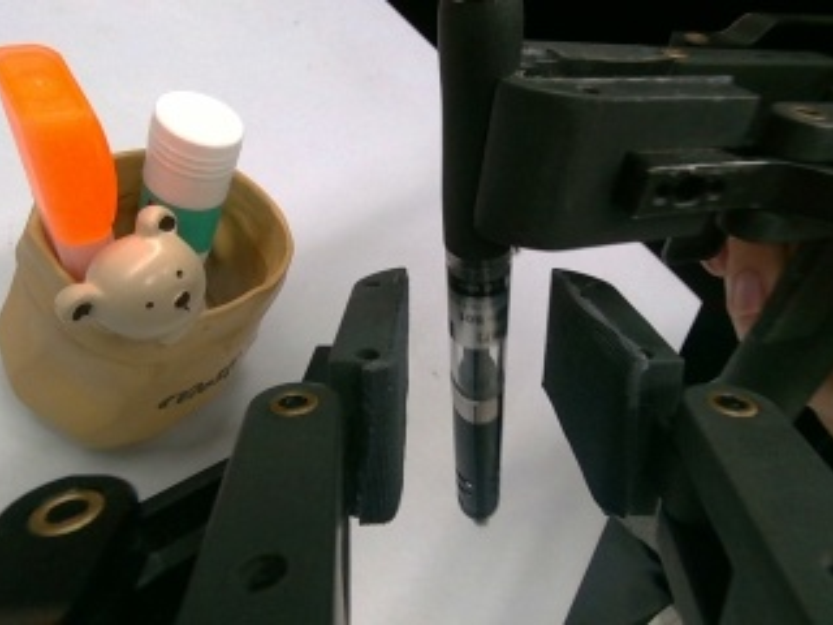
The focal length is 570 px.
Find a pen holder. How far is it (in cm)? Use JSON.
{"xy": [134, 350], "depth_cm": 15.6}
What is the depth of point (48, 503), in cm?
6.1
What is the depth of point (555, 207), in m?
0.080
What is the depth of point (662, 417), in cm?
7.3
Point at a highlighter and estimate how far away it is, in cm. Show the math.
Pixel: (58, 154)
Edges: (29, 45), (96, 247)
Size in the image = √((96 - 29)² + (247 - 45)²) = 213 px
Real size ≈ 4.7 cm
Distance from the camera = focal length · real size / size in the image = 570 · 4.7 / 213 = 12.6 cm
